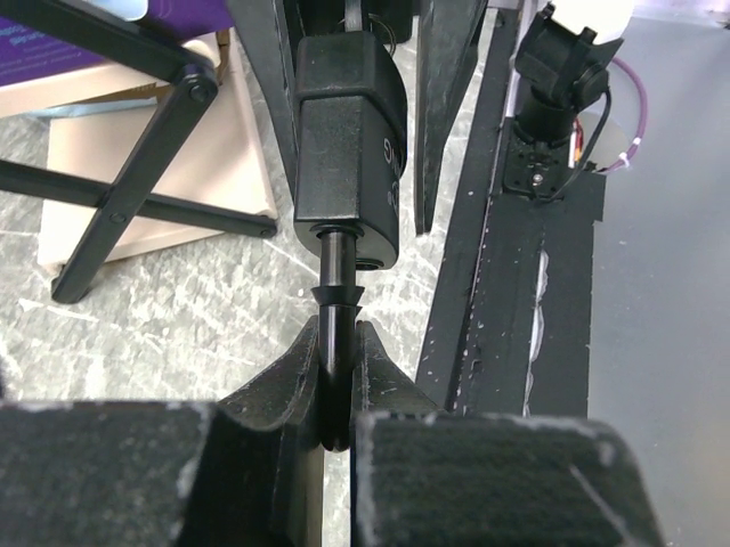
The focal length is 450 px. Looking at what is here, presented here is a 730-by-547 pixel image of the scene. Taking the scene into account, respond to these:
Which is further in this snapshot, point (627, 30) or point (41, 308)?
point (627, 30)

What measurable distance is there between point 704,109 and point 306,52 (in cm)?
64.3

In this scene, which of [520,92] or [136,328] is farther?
[520,92]

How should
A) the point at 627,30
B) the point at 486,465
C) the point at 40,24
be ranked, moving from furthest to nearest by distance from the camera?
1. the point at 627,30
2. the point at 40,24
3. the point at 486,465

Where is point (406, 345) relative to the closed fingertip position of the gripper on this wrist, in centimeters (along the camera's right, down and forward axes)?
(4.8, 5.0, 28.9)

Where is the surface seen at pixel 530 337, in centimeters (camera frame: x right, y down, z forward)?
(16.2, 6.0, 43.2)

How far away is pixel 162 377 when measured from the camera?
43.4 centimetres

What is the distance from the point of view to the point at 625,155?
0.520 m

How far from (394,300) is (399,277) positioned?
0.027 metres

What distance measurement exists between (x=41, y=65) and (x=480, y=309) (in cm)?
40.2

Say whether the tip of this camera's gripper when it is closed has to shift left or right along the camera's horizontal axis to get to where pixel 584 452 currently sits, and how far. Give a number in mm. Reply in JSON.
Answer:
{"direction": "right", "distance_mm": 23}

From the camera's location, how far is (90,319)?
1.525 ft

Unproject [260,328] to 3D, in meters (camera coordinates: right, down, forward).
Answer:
(-0.104, 0.053, 0.452)

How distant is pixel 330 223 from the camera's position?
10.2 centimetres

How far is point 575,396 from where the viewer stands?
0.405 m

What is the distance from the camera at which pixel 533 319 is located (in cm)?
44.0

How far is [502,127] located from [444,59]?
0.481 metres

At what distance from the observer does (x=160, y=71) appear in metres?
0.294

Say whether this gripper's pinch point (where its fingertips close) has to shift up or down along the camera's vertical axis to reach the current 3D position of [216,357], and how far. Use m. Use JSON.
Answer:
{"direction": "down", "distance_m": 0.062}

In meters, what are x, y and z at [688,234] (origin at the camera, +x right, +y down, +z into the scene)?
(0.349, -0.045, 0.474)

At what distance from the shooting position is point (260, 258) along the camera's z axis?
488mm

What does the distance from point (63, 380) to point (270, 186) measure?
0.956 ft

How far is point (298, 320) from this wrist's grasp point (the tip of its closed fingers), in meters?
0.312

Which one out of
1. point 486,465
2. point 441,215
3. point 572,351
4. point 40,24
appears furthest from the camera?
point 441,215

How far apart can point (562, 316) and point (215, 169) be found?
0.409m

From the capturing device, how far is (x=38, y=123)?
0.596 meters

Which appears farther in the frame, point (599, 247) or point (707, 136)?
point (707, 136)
